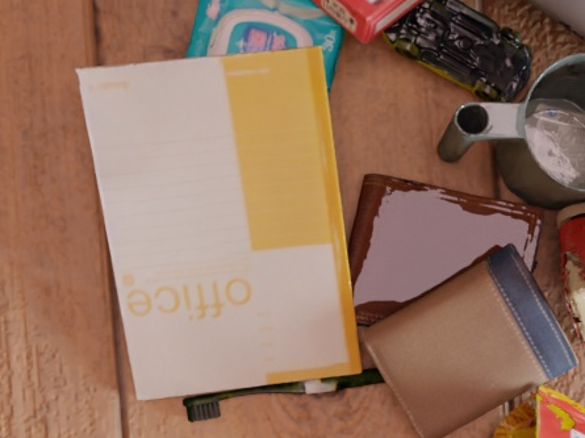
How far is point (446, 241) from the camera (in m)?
0.77
